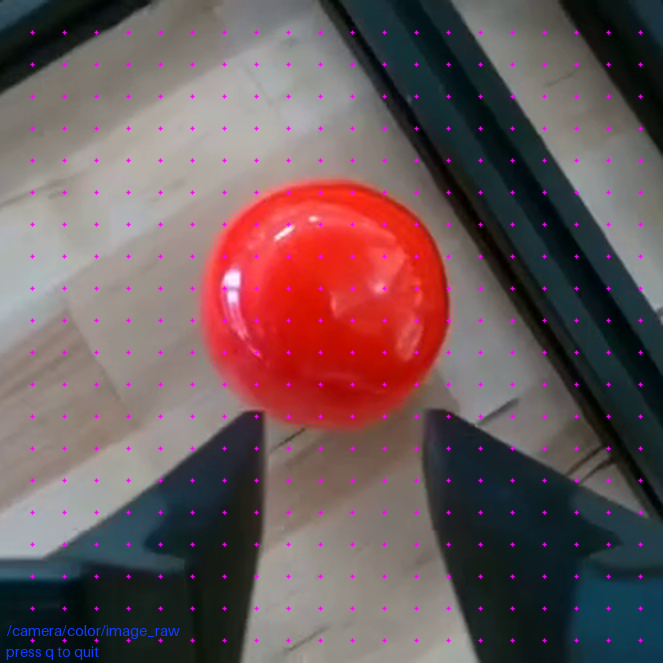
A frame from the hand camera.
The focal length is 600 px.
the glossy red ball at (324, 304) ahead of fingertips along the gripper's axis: 1.9 centimetres
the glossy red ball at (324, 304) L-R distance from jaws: left by 0.4 centimetres
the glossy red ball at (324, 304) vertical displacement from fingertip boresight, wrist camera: up by 1.9 centimetres
